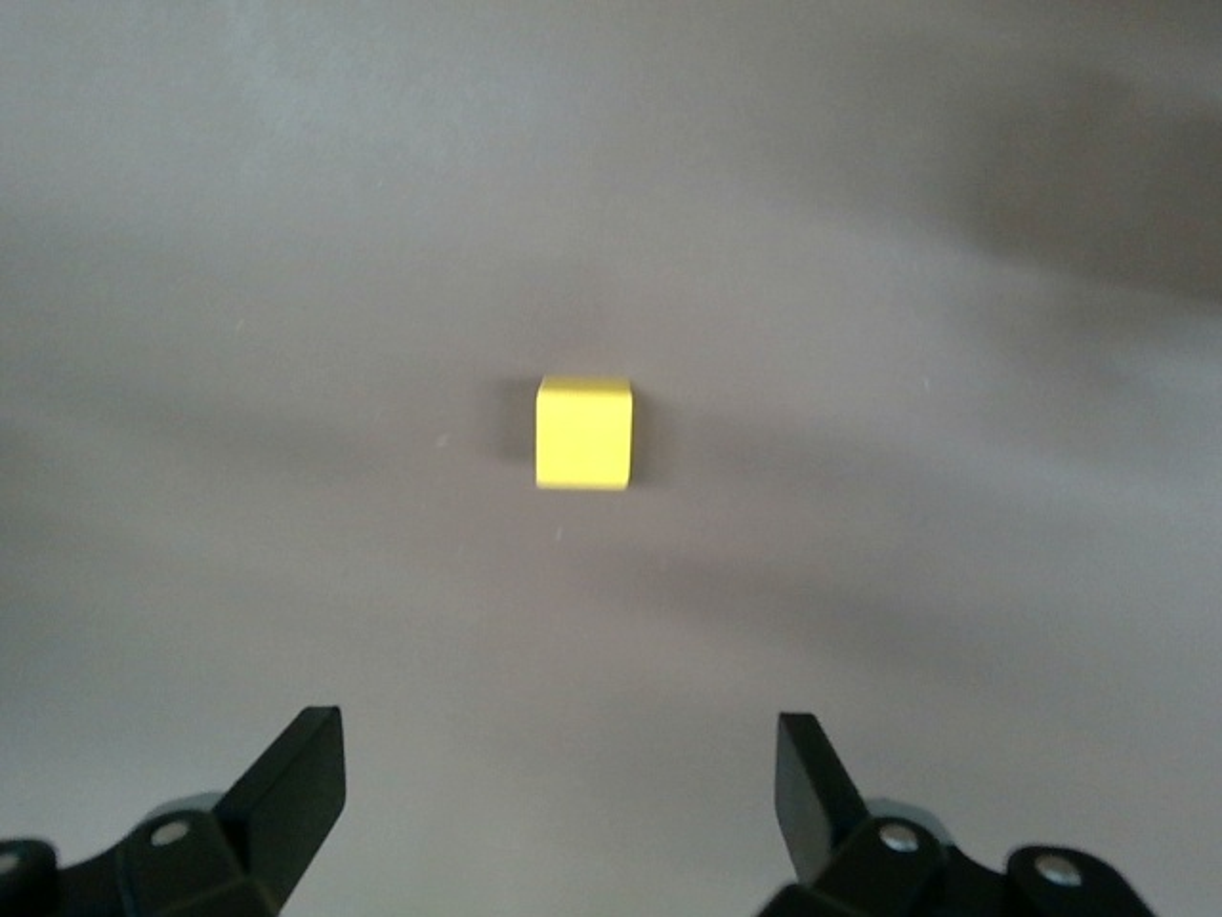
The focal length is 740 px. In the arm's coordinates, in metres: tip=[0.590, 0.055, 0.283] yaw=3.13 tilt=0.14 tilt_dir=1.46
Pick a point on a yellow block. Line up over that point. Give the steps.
Yellow block: at (583, 415)
Where the gripper would land: (596, 463)
Error right in the image ≈ -0.006 m
Error up in the image ≈ 0.025 m
Image right, in the arm's axes = (cos(yaw), sin(yaw)) = (cos(3.13), sin(3.13)) = (-1.000, 0.012)
Image up, in the arm's axes = (-sin(yaw), cos(yaw)) = (-0.012, -1.000)
Move = error right × image right + error up × image up = -0.006 × (-1.000, 0.012) + 0.025 × (-0.012, -1.000) = (0.006, -0.025) m
Target = tip + move = (0.590, 0.055) + (0.006, -0.025) = (0.596, 0.030) m
Length of the move = √(0.006² + (-0.025)²) = 0.026 m
Already lined up (within 0.02 m)? 0.026 ≥ 0.02, so no
